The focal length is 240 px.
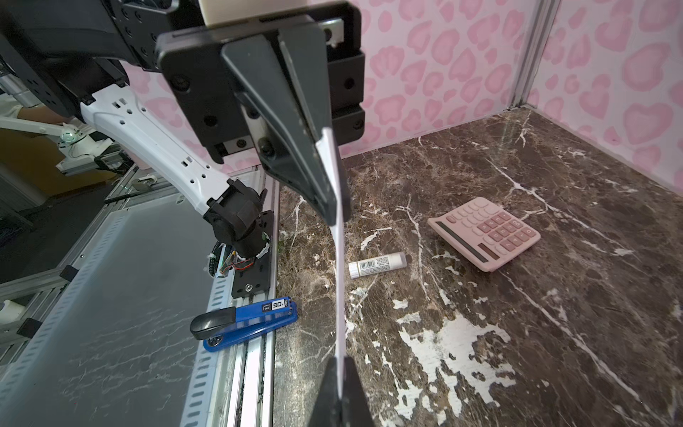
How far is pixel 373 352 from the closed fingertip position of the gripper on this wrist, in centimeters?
28.0

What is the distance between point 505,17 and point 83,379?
1.099 metres

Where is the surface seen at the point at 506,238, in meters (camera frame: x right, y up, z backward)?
(0.271, -0.037, -0.388)

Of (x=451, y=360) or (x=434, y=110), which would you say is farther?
(x=434, y=110)

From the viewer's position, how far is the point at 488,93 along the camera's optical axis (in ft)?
2.284

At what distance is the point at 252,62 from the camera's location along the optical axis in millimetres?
96

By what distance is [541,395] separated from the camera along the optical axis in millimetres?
273

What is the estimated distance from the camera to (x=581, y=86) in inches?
21.29

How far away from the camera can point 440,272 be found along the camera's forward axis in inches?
15.51

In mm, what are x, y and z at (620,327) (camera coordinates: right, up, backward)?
(352, -133, -299)

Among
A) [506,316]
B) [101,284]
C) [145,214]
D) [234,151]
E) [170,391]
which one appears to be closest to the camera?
[234,151]

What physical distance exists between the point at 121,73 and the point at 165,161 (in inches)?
4.90

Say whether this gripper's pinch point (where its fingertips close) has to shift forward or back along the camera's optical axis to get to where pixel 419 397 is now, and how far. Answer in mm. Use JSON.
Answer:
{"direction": "forward", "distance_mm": 199}

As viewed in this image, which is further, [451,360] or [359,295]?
[359,295]

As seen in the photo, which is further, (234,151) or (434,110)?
(434,110)

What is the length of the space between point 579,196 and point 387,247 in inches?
14.17

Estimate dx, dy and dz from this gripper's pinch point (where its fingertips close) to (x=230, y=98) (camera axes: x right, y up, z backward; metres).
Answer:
(-0.053, 0.104, -0.023)

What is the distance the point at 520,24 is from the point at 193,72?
805 millimetres

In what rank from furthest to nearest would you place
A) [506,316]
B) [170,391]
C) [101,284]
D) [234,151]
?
[101,284], [170,391], [506,316], [234,151]

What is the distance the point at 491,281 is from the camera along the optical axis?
367 mm

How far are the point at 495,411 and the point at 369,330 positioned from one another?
16.6cm

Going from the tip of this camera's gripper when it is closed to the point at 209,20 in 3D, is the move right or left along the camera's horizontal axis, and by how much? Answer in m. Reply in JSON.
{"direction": "left", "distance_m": 0.060}

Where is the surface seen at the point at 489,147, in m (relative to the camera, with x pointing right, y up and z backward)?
(0.359, 0.149, -0.572)

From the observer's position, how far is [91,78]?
312 millimetres

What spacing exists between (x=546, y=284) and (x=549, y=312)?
0.134 feet

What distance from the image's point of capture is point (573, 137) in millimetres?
538

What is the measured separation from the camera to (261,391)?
33.4 cm
